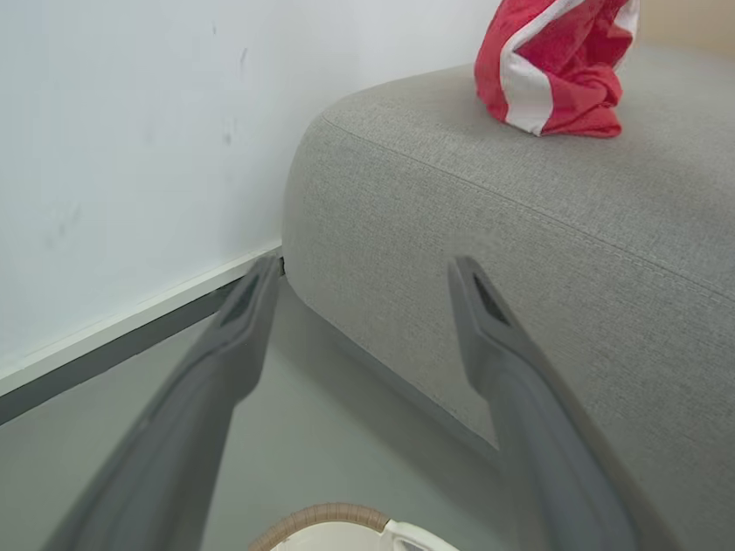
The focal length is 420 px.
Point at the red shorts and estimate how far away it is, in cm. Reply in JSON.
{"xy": [561, 37], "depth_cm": 32.7}
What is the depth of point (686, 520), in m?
0.28
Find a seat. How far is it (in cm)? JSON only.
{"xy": [586, 272], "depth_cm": 29.0}
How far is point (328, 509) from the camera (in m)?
0.29
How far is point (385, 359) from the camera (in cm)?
43.5
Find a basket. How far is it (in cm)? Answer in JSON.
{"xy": [325, 515], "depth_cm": 28.9}
